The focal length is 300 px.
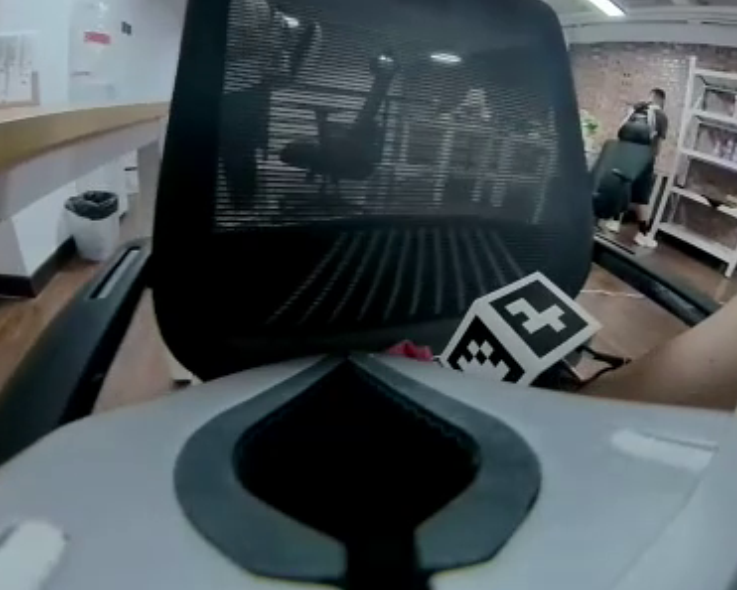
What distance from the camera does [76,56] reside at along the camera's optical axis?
2.495ft

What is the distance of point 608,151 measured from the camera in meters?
2.034

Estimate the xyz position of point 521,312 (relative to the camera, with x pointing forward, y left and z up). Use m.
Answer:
(0.196, -0.101, -0.015)

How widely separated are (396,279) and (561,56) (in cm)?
38.3

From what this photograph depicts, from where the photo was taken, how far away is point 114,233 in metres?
1.137

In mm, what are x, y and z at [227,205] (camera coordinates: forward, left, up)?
(204, 107, 64)

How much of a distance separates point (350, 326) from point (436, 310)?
0.102 metres

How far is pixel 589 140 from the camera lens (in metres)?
2.265

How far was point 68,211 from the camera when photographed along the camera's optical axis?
3.097ft

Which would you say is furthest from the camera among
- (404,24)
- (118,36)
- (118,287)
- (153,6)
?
(153,6)

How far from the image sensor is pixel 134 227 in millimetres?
1430

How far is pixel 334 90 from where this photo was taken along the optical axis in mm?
221

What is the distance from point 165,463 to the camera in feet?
0.180

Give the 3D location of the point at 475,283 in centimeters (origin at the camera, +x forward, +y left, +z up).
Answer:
(34.1, -12.2, 1.0)

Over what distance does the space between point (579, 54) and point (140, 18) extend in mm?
5625

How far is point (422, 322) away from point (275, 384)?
0.271 m

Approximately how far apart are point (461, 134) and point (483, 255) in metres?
0.135

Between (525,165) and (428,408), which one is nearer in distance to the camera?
(428,408)

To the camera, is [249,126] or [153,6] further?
[153,6]

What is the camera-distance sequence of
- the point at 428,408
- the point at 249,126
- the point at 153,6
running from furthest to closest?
the point at 153,6, the point at 249,126, the point at 428,408

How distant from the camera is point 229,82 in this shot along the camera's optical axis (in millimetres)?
182

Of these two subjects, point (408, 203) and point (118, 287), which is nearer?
point (118, 287)

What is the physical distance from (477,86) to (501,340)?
0.883 ft
